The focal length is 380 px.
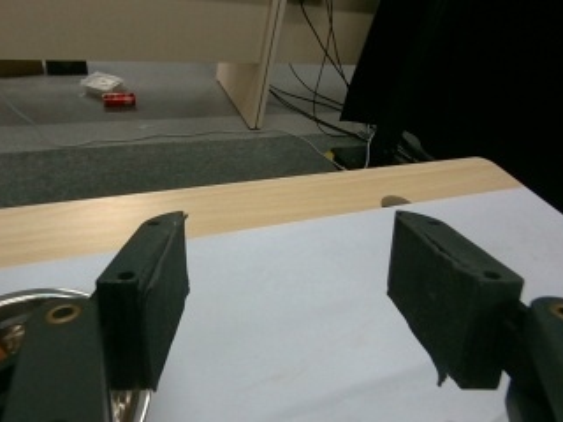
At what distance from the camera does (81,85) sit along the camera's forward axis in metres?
1.799

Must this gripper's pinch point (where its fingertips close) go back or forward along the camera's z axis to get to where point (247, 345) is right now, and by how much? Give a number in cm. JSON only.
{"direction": "forward", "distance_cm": 17.7}

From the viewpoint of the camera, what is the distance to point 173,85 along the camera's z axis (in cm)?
204.0

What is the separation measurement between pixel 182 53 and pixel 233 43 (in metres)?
0.211

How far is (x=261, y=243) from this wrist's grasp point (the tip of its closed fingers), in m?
0.262

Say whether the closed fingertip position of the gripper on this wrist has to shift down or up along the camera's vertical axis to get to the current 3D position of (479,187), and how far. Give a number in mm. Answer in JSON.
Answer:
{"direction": "up", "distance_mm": 43}

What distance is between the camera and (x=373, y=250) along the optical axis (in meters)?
0.398

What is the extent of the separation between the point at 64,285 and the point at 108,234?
8.2 cm

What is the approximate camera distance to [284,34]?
1.573m

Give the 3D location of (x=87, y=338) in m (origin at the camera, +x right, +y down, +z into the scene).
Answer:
(-0.031, 0.020, 0.058)

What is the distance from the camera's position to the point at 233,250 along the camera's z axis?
14.11 inches

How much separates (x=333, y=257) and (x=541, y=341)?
318mm

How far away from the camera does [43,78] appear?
1.828 m

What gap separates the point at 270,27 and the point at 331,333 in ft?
4.838

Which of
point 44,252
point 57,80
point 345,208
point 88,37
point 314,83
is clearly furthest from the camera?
point 314,83

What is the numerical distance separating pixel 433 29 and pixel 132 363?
152.2cm

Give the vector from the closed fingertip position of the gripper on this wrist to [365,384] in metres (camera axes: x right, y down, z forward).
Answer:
(0.060, 0.122, 0.175)

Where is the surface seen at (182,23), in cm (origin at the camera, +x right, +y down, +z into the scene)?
(-37.0, -69.6, 139.1)

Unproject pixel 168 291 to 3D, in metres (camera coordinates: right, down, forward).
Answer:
(-0.025, 0.018, 0.083)

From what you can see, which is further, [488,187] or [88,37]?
[88,37]

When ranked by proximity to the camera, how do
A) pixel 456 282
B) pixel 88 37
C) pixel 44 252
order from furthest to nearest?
pixel 88 37 > pixel 44 252 > pixel 456 282

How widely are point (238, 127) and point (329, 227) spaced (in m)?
1.508

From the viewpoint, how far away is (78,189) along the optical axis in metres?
1.308

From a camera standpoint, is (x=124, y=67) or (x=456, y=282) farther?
(x=124, y=67)

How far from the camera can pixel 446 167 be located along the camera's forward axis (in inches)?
23.57

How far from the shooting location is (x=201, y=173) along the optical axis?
4.972 ft

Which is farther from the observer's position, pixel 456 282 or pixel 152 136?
pixel 152 136
